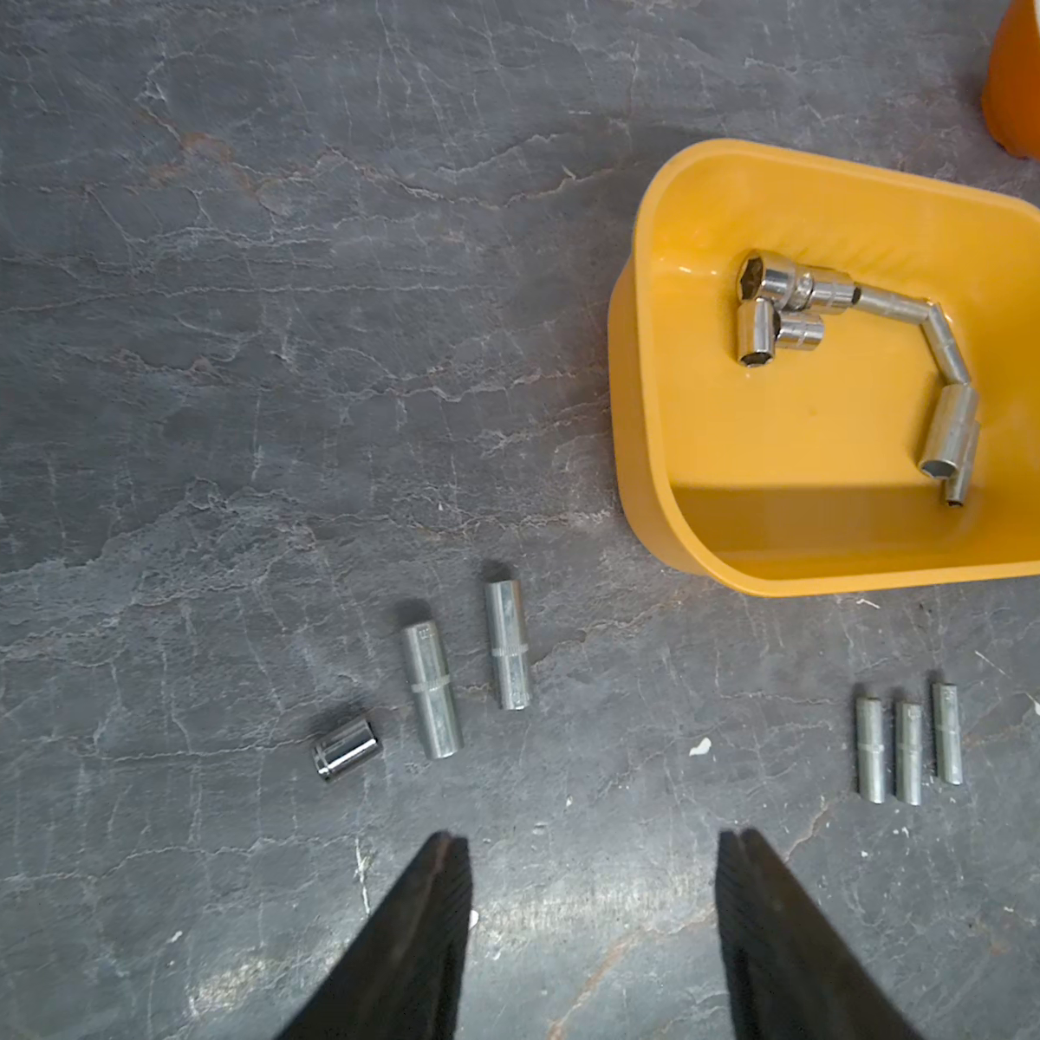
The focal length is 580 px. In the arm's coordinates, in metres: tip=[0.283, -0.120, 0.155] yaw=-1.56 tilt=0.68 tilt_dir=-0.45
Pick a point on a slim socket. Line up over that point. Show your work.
Slim socket: pixel (871, 712)
Spot straight below the gripper: (465, 707)
Error right in the image ≈ 0.197 m
Error up in the image ≈ -0.011 m
Image right, in the arm's axes = (cos(yaw), sin(yaw)) = (cos(-1.56), sin(-1.56)) = (0.011, -1.000)
Image up, in the arm's axes = (-sin(yaw), cos(yaw)) = (1.000, 0.011)
Move = error right * image right + error up * image up = 0.197 * (0.011, -1.000) + (-0.011) * (1.000, 0.011) = (-0.009, -0.197) m
Target = tip + move = (0.283, -0.120) + (-0.009, -0.197) = (0.274, -0.317) m
Distance to move = sqrt((-0.009)^2 + (-0.197)^2) = 0.197 m
Lined up already (within 0.02 m)? 0.197 >= 0.02, so no
